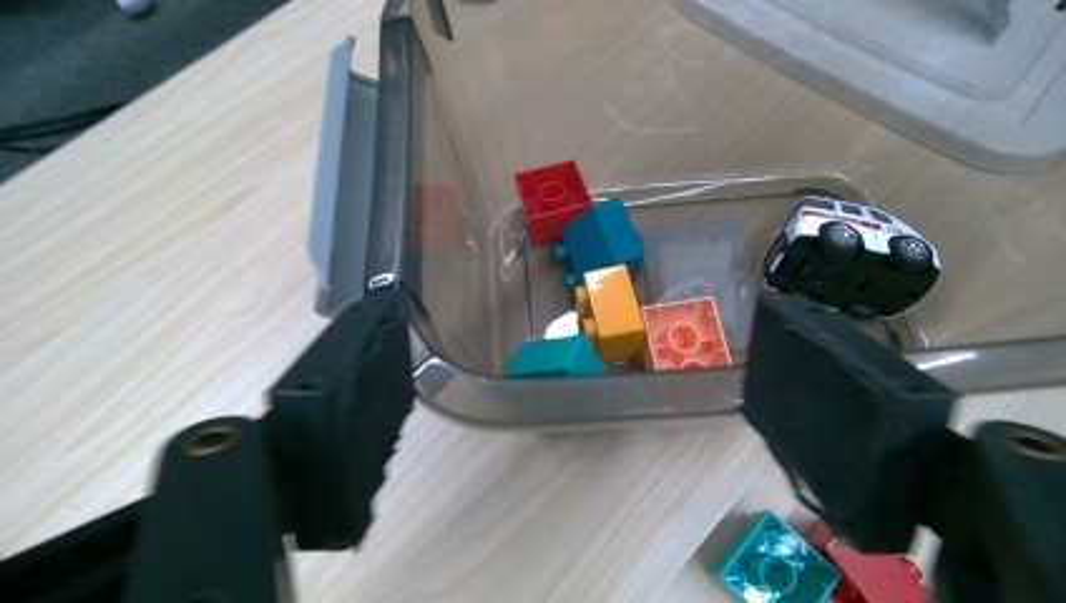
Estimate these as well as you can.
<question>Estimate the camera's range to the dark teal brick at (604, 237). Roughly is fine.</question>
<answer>0.24 m.</answer>
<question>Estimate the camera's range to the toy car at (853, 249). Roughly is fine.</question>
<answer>0.22 m.</answer>
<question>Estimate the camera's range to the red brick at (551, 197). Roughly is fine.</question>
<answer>0.27 m.</answer>
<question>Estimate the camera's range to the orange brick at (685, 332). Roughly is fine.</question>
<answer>0.23 m.</answer>
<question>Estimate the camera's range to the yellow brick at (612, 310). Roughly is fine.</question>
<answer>0.23 m.</answer>
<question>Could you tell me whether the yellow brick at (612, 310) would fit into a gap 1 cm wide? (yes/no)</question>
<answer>No.</answer>
